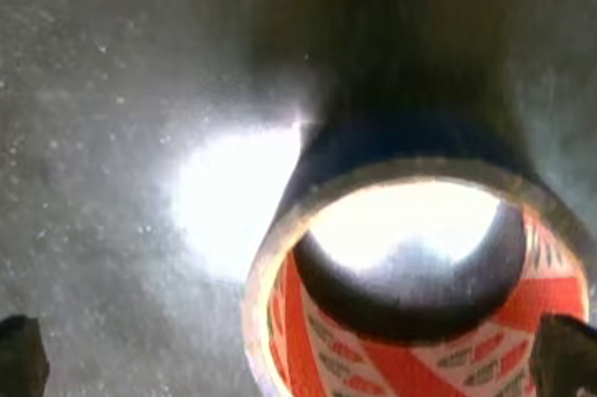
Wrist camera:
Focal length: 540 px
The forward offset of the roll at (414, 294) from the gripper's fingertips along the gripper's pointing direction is 68 mm.
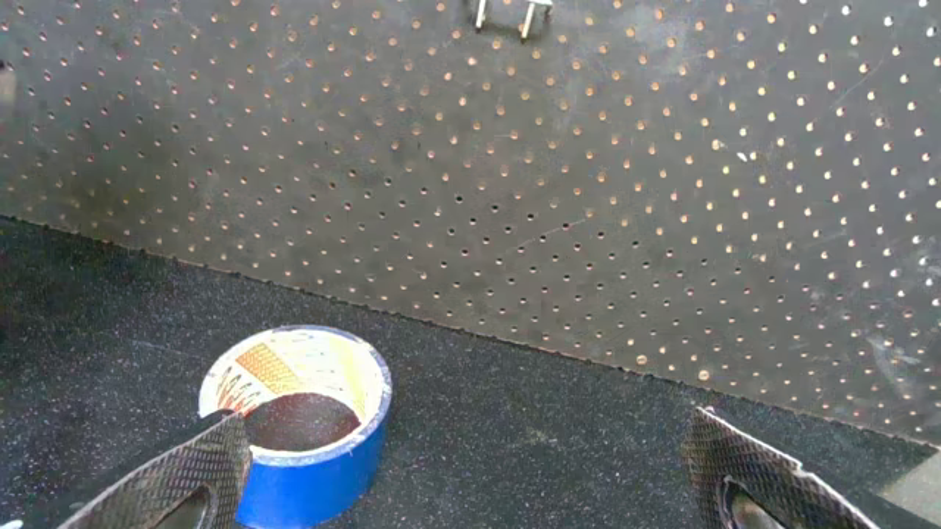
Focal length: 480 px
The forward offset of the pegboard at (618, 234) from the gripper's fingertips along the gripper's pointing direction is 241 mm.
